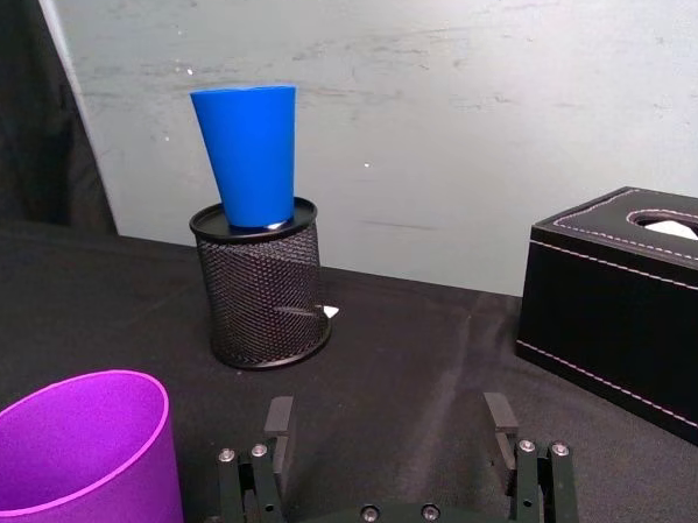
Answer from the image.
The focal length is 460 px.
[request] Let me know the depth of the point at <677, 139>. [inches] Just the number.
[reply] 20.1
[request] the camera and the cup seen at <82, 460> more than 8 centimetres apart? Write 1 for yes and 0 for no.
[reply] 1
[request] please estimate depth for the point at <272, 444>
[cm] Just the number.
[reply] 14.7
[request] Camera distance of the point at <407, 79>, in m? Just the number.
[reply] 0.620
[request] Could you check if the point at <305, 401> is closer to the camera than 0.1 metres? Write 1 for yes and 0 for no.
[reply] 0
